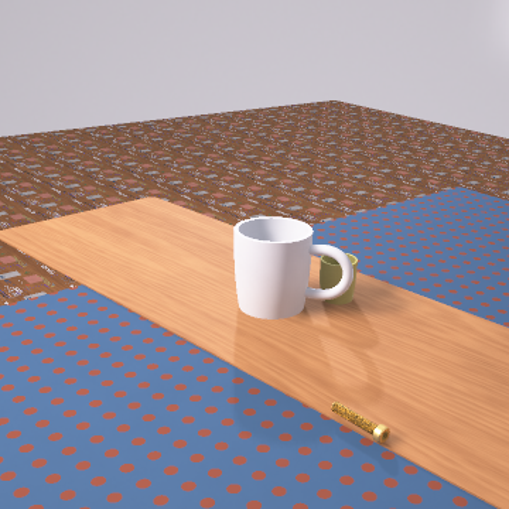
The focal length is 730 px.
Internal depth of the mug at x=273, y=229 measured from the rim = 7.2 cm
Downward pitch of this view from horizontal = 22 deg
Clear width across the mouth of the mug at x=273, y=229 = 6.5 cm
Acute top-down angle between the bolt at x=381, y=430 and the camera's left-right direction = 50 deg
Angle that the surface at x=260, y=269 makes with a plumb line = 2 deg
